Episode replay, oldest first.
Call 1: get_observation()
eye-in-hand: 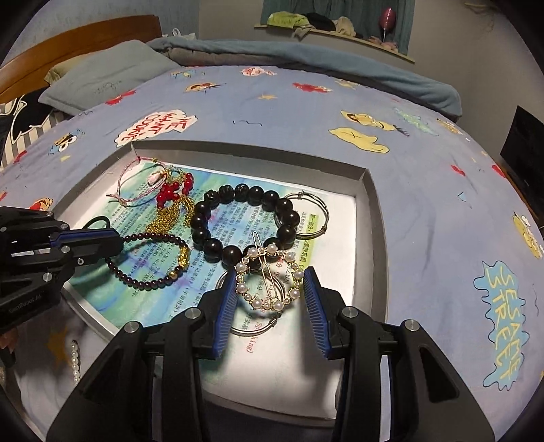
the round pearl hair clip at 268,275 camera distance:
13.6 centimeters
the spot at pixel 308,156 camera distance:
18.4 centimeters
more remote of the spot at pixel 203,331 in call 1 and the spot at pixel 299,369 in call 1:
The spot at pixel 299,369 in call 1
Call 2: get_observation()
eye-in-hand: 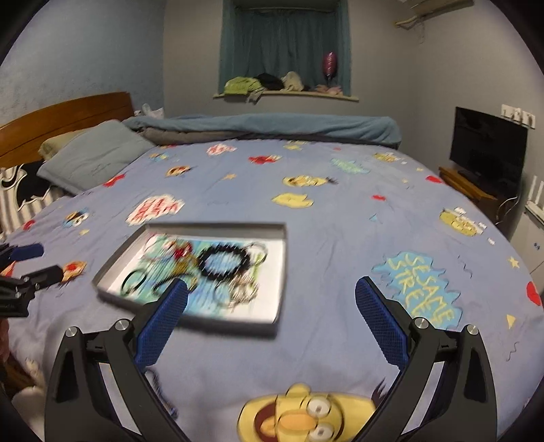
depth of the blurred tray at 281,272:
29.5 centimeters
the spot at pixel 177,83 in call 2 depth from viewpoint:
189.7 centimeters
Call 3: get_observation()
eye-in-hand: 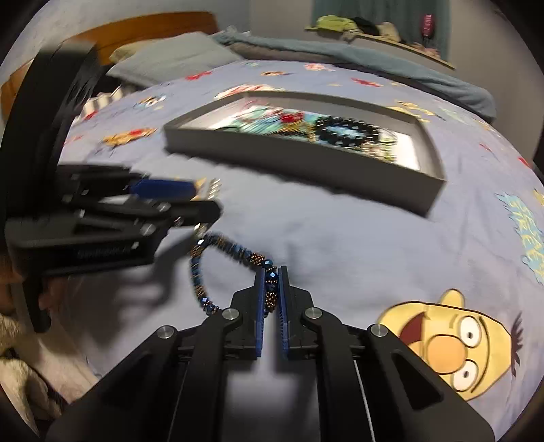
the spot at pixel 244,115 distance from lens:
30.8 centimeters
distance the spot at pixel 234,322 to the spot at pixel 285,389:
5.4 centimeters
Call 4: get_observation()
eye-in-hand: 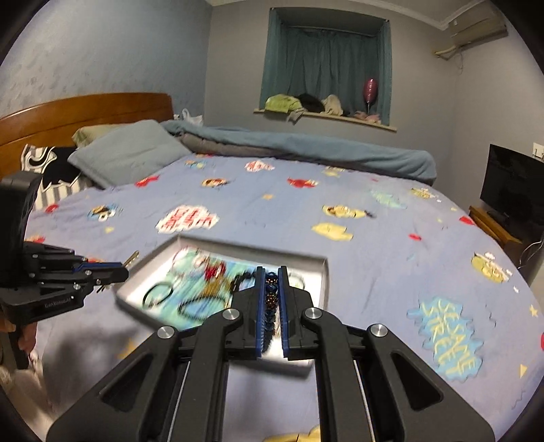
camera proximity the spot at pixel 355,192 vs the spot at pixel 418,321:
The spot at pixel 418,321
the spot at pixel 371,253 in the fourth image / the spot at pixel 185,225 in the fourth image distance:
43.2 centimeters
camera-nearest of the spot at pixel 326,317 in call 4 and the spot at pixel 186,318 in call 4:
The spot at pixel 326,317 in call 4
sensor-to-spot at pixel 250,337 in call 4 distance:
6.9 centimeters
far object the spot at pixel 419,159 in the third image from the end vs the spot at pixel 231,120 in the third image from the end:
The spot at pixel 419,159 in the third image from the end
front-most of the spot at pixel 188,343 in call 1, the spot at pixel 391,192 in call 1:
The spot at pixel 188,343 in call 1
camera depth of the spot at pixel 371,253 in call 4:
39.1 centimeters
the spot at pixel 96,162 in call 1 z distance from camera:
24.6 centimeters
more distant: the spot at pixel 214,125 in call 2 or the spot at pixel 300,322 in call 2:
The spot at pixel 214,125 in call 2
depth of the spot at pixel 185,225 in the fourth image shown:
48.7 centimeters
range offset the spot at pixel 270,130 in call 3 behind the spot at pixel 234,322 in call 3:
17.9 centimeters
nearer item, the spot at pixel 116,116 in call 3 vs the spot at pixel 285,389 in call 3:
The spot at pixel 285,389 in call 3
